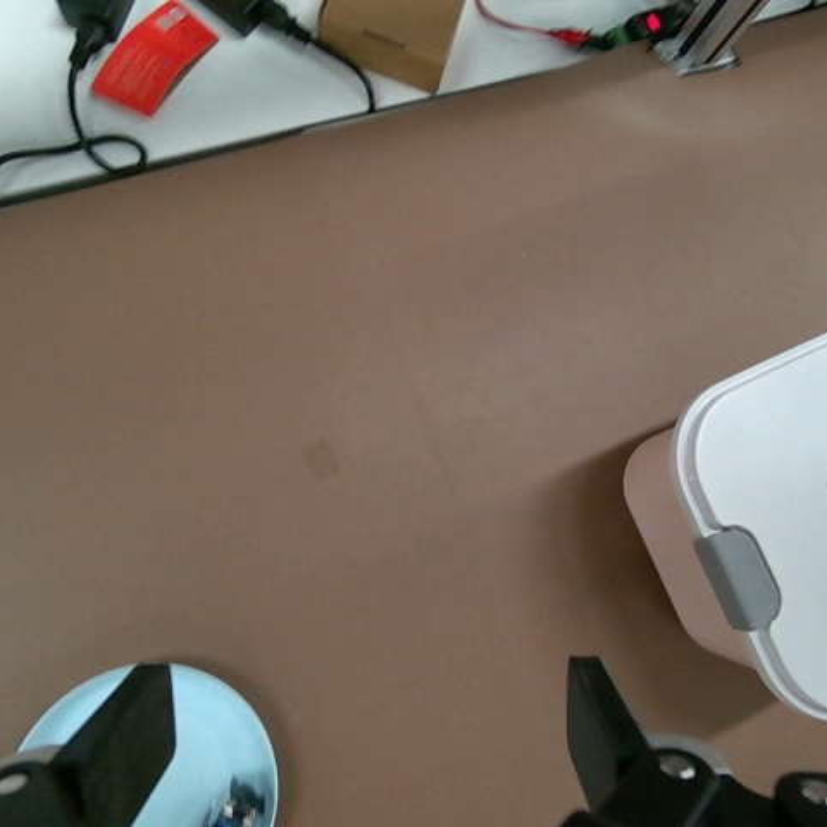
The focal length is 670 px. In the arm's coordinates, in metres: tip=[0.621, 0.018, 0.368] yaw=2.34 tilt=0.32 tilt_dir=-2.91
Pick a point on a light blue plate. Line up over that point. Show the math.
Light blue plate: at (223, 736)
Spot straight below the gripper: (327, 586)
Gap right in the image ~ -0.077 m
Gap up in the image ~ -0.108 m
Image right, in the arm's axes = (cos(yaw), sin(yaw)) = (cos(2.34), sin(2.34)) = (-0.696, 0.718)
Image up, in the arm's axes = (-sin(yaw), cos(yaw)) = (-0.718, -0.696)
Move = gap right * image right + gap up * image up = -0.077 * (-0.696, 0.718) + (-0.108) * (-0.718, -0.696) = (0.131, 0.020) m
Goal = tip + move = (0.621, 0.018) + (0.131, 0.020) = (0.752, 0.038) m
Distance to move = sqrt(0.131**2 + 0.020**2) = 0.133 m
Lined up before the move (within 0.02 m)? 0.133 >= 0.02, so no
